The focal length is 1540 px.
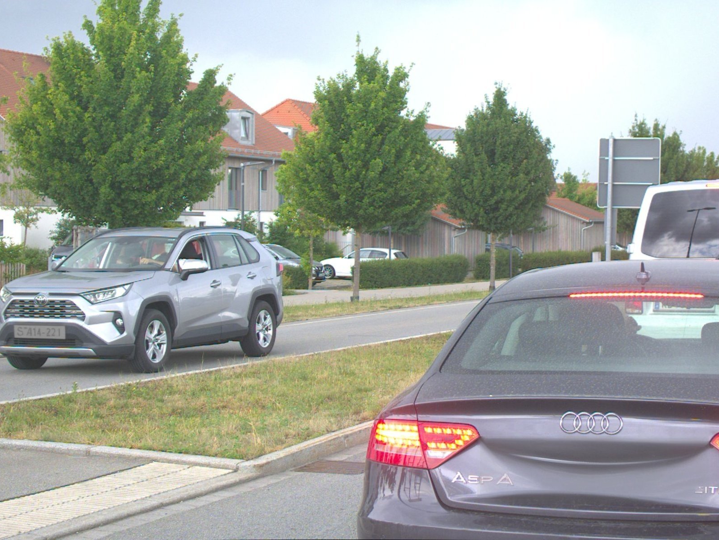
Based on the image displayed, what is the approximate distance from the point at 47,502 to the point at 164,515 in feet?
2.23

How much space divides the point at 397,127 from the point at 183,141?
1299 cm

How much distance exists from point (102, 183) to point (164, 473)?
821 inches

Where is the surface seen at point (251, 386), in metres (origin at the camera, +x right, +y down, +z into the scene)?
(-1.01, 1.09, 14.46)

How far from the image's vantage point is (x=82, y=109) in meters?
29.8

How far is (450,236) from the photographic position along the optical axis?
71139mm

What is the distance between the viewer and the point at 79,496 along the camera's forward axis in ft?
29.3

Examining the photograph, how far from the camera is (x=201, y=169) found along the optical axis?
30.2m

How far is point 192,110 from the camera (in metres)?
30.1

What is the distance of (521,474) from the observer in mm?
4657

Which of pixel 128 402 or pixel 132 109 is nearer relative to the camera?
pixel 128 402

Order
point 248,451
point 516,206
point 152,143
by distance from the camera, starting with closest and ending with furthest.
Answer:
point 248,451
point 152,143
point 516,206

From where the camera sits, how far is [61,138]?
2992 centimetres

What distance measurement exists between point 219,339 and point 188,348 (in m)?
0.76

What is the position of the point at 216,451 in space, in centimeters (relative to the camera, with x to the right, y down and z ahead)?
(-95, 120, 1025)

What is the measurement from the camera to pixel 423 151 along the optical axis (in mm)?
41502

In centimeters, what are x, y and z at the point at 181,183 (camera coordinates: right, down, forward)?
(-350, -169, 3031)

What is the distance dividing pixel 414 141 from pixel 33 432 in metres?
30.4

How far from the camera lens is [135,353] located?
54.7 ft

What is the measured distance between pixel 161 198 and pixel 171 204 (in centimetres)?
54

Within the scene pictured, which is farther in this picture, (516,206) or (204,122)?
(516,206)

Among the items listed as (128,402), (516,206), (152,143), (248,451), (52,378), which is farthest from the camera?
(516,206)

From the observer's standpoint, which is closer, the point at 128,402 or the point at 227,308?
the point at 128,402
